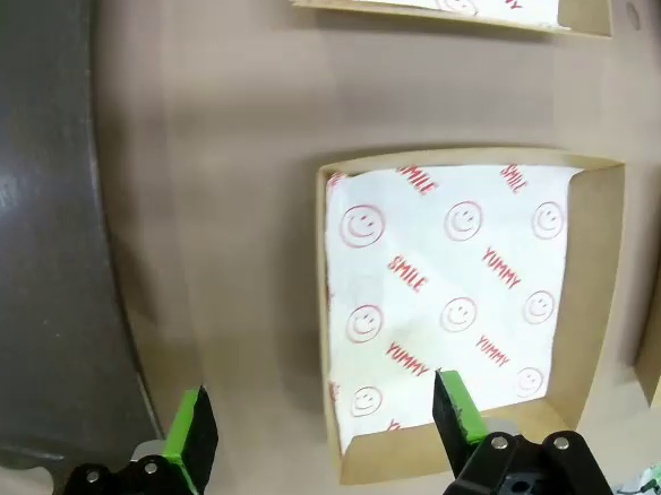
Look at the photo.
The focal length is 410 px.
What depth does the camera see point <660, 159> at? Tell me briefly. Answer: Estimated at 0.179 metres.
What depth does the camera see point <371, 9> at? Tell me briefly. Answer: Estimated at 0.135 metres.
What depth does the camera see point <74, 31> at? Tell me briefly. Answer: Estimated at 0.130 metres.
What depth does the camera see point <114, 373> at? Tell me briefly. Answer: Estimated at 0.172 metres.
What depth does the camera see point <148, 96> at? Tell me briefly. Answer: Estimated at 0.147 metres.
